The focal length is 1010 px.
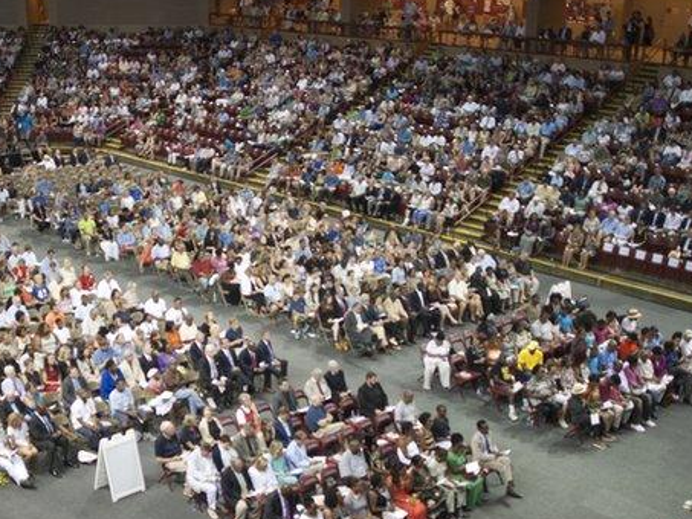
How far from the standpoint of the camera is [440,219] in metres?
25.6

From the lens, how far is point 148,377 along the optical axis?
15712 mm

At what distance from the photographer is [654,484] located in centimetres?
1408

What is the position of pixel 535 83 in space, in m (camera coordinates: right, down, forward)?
(5.46, -5.12, 30.86)

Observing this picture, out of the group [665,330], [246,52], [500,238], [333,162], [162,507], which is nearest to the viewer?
[162,507]

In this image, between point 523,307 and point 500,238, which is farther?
point 500,238

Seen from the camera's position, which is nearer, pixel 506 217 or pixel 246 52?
pixel 506 217

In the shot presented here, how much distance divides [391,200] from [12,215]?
406 inches

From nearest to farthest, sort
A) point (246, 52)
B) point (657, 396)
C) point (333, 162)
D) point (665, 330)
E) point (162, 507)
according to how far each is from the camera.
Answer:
point (162, 507) < point (657, 396) < point (665, 330) < point (333, 162) < point (246, 52)

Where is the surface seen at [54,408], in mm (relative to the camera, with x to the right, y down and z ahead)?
(-4400, 2242, 14865)

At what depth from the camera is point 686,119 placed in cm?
2732

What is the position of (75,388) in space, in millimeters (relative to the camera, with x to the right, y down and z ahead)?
(-4035, 1922, 14760)

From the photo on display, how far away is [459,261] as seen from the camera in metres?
21.0

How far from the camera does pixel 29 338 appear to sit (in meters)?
16.3

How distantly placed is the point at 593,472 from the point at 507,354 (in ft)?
8.91

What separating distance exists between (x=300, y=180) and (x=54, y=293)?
10806 millimetres

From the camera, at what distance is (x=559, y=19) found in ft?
114

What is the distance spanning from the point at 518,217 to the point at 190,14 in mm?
23883

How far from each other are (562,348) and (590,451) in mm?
2236

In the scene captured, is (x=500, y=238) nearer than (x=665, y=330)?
No

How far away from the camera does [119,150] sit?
3418cm

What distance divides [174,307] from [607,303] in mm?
8921

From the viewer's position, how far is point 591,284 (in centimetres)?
2271
